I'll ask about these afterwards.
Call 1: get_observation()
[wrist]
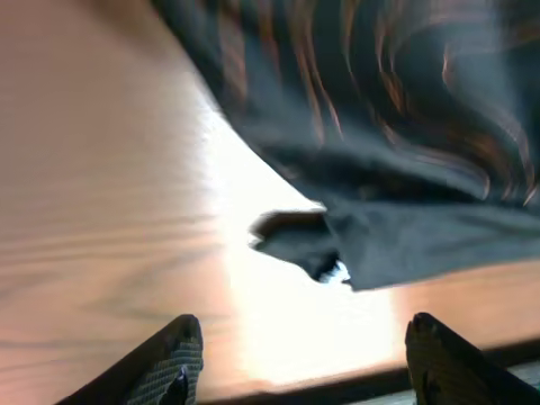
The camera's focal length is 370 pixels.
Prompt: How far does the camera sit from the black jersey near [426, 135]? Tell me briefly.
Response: Around 15.2 centimeters.

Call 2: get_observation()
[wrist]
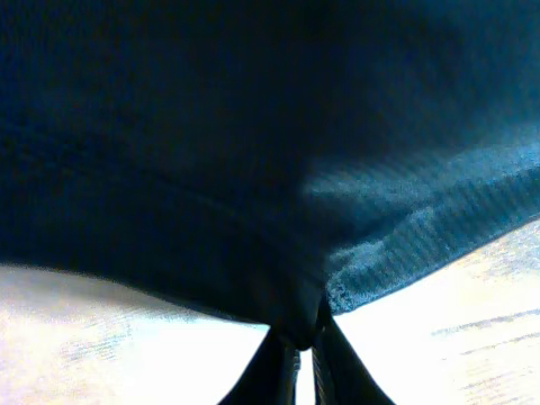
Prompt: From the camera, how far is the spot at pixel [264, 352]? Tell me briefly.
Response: Estimated at 7.1 centimeters.

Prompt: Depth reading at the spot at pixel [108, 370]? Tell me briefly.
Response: I'd say 9.8 centimeters.

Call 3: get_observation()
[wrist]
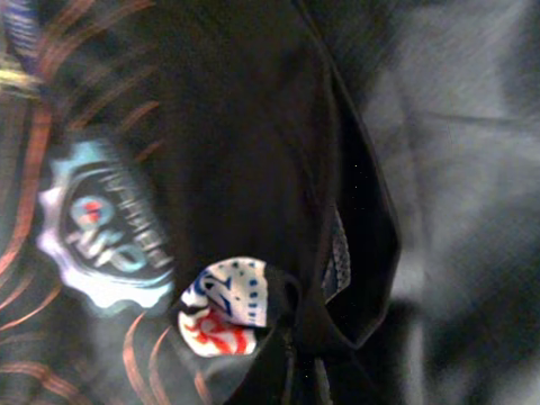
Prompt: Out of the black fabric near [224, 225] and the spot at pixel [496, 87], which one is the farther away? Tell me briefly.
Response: My answer is the black fabric near [224, 225].

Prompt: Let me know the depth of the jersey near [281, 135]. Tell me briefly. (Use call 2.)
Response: The jersey near [281, 135] sits about 7.5 centimeters away.

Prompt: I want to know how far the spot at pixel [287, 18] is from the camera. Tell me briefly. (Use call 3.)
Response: The depth is 8.6 centimeters.

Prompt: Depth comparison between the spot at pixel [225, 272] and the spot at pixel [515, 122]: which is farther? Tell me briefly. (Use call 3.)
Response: Looks like the spot at pixel [225, 272].

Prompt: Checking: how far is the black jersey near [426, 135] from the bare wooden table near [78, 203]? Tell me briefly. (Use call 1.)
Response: The distance is about 15.1 centimeters.

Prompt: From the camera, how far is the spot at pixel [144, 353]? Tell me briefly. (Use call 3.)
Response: Looks like 12.1 centimeters.

